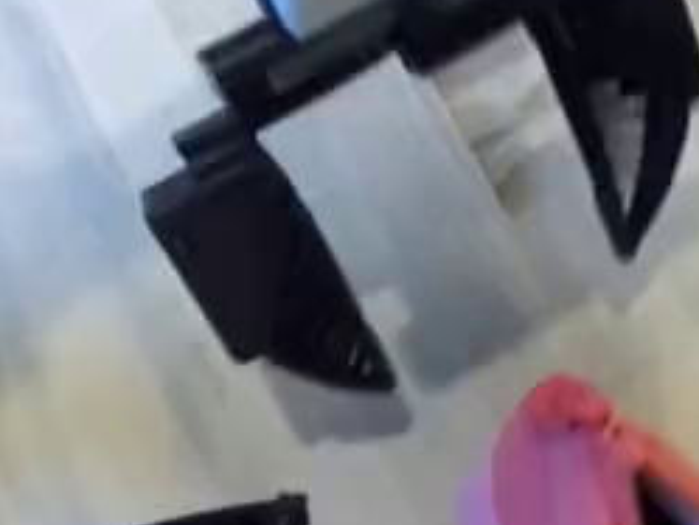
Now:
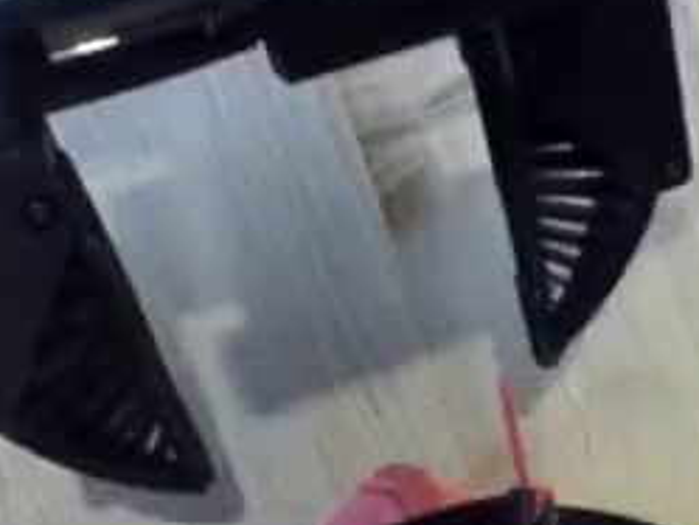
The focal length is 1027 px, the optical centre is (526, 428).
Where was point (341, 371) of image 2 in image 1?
[485, 328]
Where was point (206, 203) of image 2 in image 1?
[360, 218]
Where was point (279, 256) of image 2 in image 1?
[422, 248]
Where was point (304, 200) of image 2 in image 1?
[434, 202]
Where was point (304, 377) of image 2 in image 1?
[457, 337]
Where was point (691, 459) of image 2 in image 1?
out of view
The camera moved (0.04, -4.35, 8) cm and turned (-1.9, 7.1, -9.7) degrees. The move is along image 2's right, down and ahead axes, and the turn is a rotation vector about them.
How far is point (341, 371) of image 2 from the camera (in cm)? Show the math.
In image 1: (485, 328)
Lens distortion: small
Corrected for the turn = (485, 328) rotated by (1.9, -7.1, 9.7) degrees = (377, 276)
Shift in y = 276 - 371 = -95 px
Pixels from centre = 276 - 428 = -152 px
Depth = (focal length * move down - pixels from centre * move ahead) / shift = (1027 * (-4.35) - (-152) * 8) / (-95) = (-4467.45 - (-1216)) / (-95) = -3251.45 / (-95) = 34.2 cm
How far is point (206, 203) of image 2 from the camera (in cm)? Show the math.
In image 1: (360, 218)
Lens distortion: small
Corrected for the turn = (360, 218) rotated by (1.9, -7.1, 9.7) degrees = (267, 139)
Shift in y = 139 - 203 = -64 px
Pixels from centre = 139 - 428 = -289 px
Depth = (focal length * move down - pixels from centre * move ahead) / shift = (1027 * (-4.35) - (-289) * 8) / (-64) = (-4467.45 - (-2312)) / (-64) = -2155.45 / (-64) = 33.7 cm
